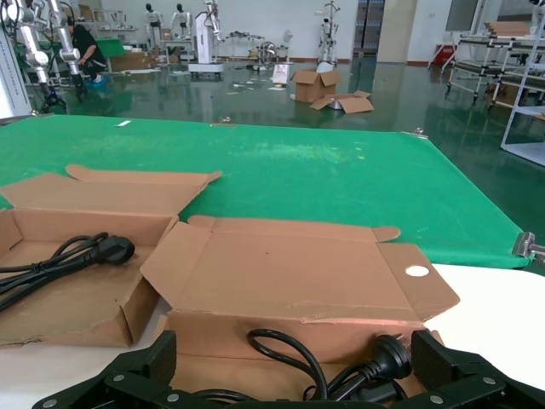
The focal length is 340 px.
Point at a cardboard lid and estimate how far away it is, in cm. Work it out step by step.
Location: (91, 191)
Opposite edges: (8, 185), (197, 194)
Size in the image = √((197 - 8)² + (194 - 185)²) = 189 px
Real size ≈ 28.7 cm
Distance from the camera = focal length · real size / size in the image = 340 · 28.7 / 189 = 51.6 cm
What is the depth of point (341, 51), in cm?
596.3
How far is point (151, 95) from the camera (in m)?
4.350
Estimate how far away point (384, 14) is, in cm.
561.6
